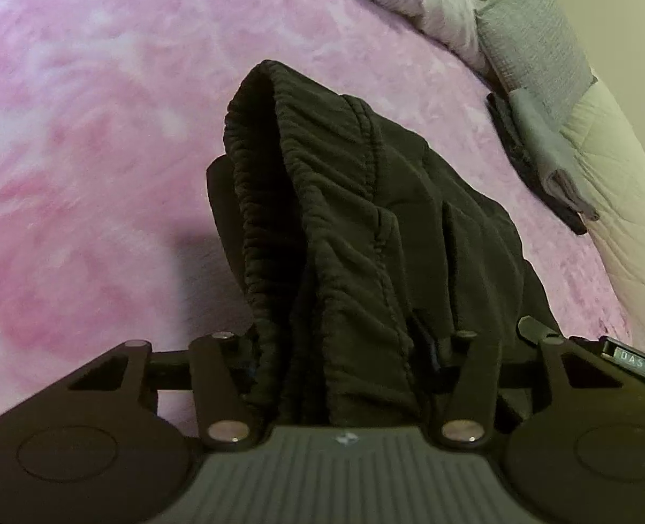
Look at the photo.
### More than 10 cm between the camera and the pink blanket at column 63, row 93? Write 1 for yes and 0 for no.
1

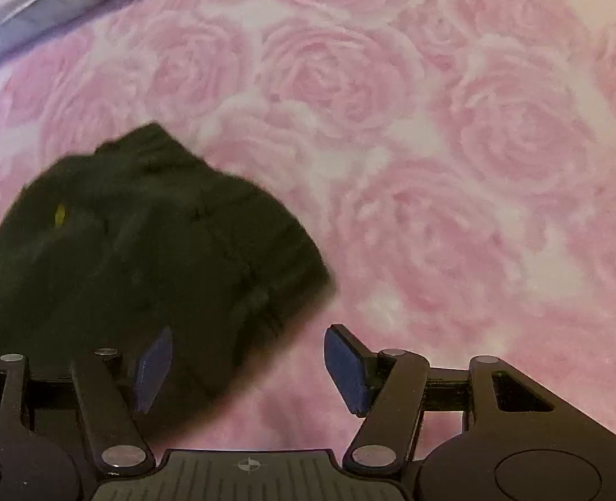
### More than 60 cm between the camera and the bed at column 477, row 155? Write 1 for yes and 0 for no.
0

